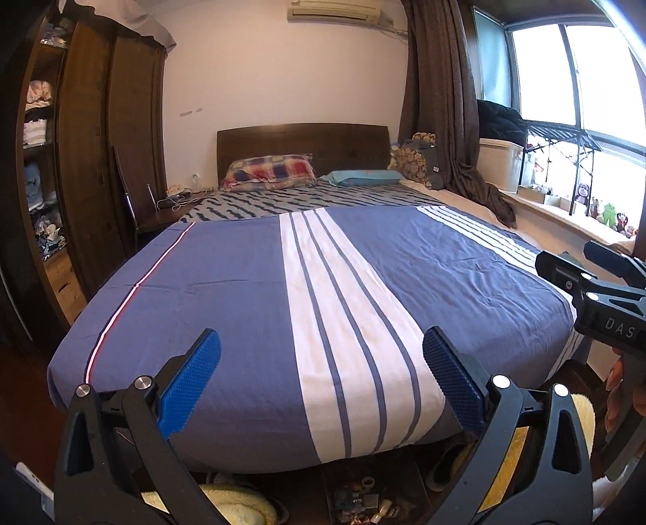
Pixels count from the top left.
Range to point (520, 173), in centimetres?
112.5 centimetres
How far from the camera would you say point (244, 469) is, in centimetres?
27.5 centimetres
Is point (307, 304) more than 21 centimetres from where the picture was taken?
yes
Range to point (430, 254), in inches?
25.5 inches
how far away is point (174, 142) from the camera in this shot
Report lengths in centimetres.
173.7 centimetres
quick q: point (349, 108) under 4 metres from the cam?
yes
